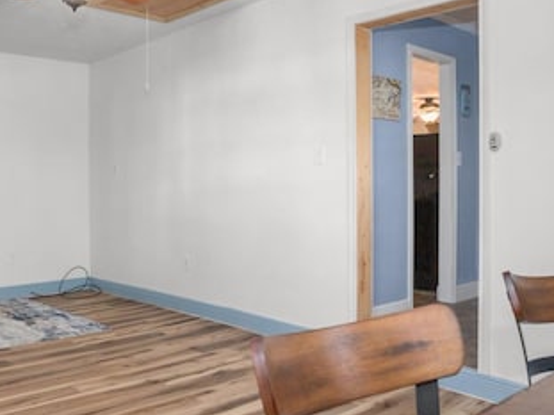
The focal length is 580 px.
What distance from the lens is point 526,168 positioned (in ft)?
9.99

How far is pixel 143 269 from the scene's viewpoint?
5.56m

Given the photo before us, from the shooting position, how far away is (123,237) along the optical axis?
5.82 m

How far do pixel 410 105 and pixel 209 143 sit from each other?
5.83 feet

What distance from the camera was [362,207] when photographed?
3836mm

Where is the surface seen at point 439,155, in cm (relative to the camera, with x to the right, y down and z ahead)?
(154, -50, 576)

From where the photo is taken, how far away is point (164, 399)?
2.99m

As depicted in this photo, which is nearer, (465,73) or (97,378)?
(97,378)

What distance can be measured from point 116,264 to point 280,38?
3035 mm

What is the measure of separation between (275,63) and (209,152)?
0.99 metres

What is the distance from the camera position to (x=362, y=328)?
1.04m

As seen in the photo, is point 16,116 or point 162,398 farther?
point 16,116

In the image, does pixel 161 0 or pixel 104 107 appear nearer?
pixel 161 0

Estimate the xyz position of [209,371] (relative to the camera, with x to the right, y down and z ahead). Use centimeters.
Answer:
(-42, 100, 348)

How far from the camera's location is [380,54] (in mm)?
4723

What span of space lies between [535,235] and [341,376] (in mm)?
2365

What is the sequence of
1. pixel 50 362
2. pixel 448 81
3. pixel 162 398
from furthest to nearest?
pixel 448 81
pixel 50 362
pixel 162 398

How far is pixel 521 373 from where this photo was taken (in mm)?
3097

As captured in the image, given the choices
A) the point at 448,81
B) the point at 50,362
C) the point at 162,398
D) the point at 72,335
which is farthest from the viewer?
the point at 448,81

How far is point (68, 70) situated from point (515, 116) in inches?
188

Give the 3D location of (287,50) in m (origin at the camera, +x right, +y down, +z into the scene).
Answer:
(0.06, -1.13, 4.18)

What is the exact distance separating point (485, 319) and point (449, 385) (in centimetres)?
45

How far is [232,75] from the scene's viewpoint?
459cm
